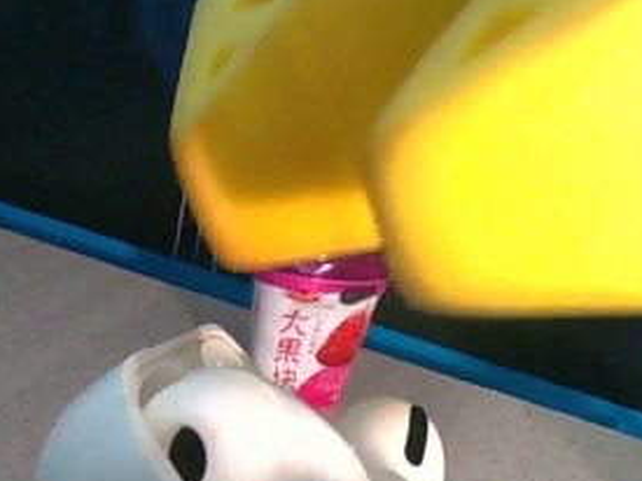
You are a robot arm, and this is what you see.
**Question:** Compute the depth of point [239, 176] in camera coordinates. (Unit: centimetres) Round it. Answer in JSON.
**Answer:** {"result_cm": 9}

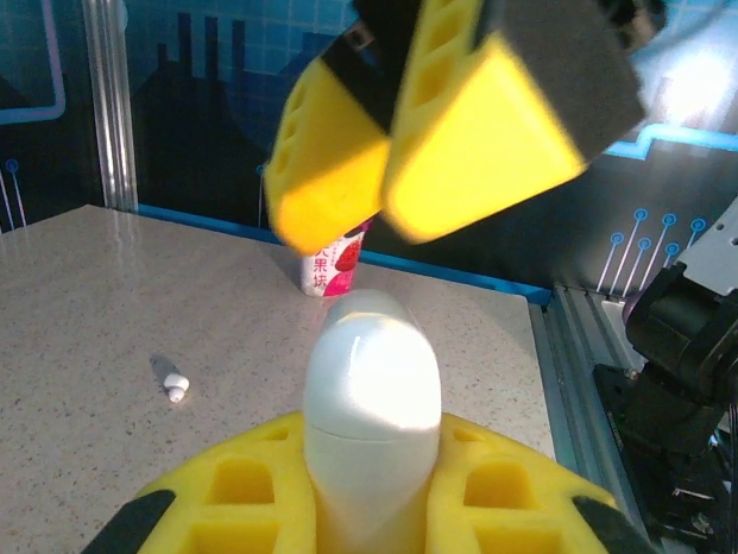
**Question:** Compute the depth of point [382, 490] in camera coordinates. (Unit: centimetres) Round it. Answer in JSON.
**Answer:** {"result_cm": 6}

